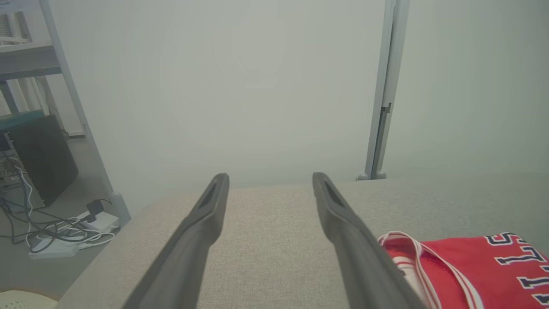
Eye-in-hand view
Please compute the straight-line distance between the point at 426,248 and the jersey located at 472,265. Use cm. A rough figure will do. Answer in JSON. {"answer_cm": 5}
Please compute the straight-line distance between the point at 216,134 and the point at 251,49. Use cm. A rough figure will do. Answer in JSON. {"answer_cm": 30}
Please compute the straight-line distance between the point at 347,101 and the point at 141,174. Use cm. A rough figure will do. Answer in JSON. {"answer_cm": 79}
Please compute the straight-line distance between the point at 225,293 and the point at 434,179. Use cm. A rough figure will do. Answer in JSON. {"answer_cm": 53}
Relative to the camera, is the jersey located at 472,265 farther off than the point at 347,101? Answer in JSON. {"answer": false}
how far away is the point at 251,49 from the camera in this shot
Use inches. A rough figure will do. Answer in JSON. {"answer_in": 25}
